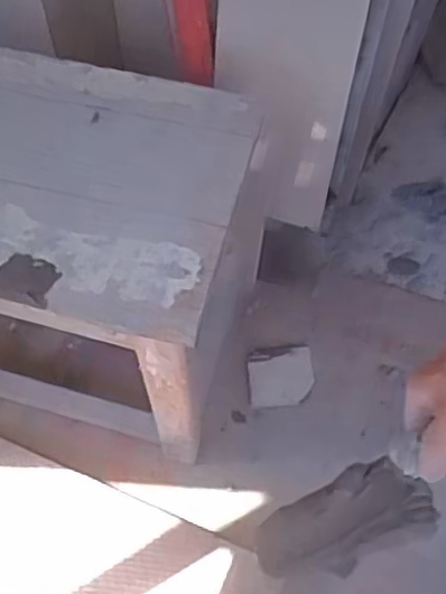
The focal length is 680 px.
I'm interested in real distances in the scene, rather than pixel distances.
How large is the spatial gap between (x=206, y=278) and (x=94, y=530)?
40.8 cm

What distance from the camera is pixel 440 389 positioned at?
1.533 feet

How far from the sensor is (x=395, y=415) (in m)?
0.916

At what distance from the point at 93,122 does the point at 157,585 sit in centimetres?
50.9

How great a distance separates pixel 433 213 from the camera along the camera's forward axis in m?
1.063

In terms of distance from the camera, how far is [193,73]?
79.3 centimetres

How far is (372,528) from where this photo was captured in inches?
20.70

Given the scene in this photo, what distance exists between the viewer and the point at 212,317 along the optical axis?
959 millimetres

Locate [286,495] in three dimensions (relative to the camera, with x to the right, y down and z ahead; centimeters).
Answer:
(8.0, 25.4, 87.8)

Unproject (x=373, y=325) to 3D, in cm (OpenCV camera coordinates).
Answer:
(21.3, 4.0, 98.2)

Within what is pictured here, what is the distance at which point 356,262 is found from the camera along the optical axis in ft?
3.369

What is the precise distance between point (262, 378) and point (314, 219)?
0.374 m

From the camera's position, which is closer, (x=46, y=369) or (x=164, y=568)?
(x=164, y=568)

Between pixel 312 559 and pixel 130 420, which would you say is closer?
pixel 312 559

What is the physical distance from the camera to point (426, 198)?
1073mm

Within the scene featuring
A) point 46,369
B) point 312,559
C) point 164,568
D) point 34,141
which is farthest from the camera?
point 46,369

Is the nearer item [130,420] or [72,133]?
[72,133]

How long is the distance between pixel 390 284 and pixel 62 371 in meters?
0.494

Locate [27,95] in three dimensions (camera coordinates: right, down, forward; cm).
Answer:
(-18.2, -18.7, 61.8)

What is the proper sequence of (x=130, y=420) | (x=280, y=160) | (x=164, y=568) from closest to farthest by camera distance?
1. (x=164, y=568)
2. (x=130, y=420)
3. (x=280, y=160)

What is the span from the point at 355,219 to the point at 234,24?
0.429 m

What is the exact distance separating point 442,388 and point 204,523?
493 mm

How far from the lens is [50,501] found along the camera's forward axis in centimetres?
81.4
